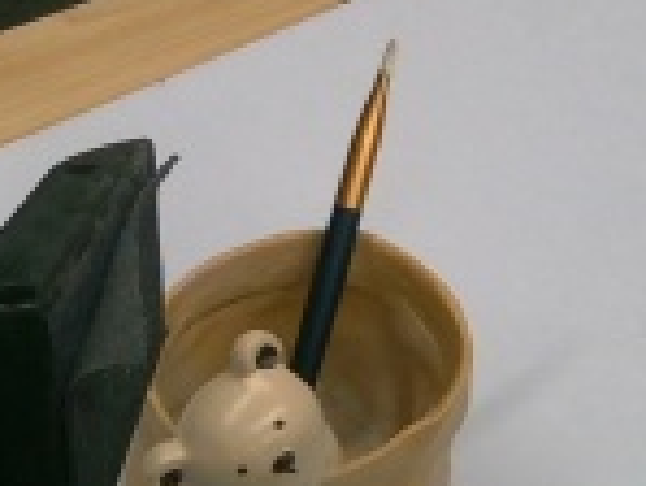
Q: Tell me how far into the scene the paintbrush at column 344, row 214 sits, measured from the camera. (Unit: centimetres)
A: Approximately 23.0 centimetres.
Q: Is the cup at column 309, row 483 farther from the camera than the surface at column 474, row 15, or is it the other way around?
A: The surface at column 474, row 15.
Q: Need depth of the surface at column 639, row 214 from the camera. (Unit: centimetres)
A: Approximately 35.8 centimetres.
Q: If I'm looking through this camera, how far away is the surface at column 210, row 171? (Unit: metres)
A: Approximately 0.362 metres.
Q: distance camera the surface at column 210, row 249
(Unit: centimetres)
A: Approximately 33.5 centimetres.
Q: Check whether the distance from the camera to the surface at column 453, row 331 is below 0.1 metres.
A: No.
